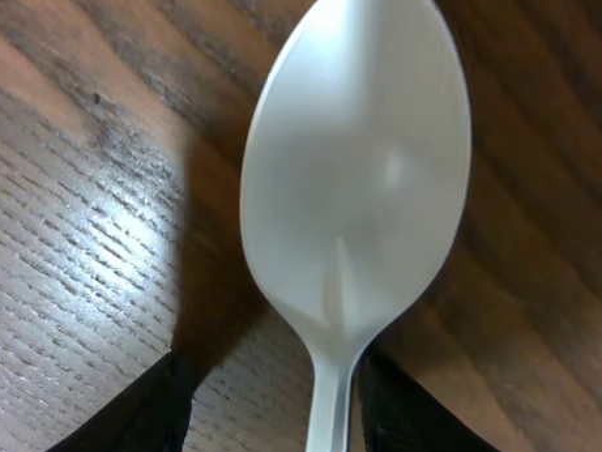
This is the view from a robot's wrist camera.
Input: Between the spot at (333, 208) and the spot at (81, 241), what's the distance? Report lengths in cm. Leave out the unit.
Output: 5.1
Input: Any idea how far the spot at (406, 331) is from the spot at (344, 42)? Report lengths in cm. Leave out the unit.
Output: 6.1
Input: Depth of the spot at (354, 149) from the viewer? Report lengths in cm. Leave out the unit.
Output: 7.7
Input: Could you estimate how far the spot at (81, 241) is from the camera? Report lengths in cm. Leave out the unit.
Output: 8.3
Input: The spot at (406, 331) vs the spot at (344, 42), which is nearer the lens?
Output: spot at (344, 42)
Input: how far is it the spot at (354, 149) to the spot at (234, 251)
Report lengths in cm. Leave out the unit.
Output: 3.1
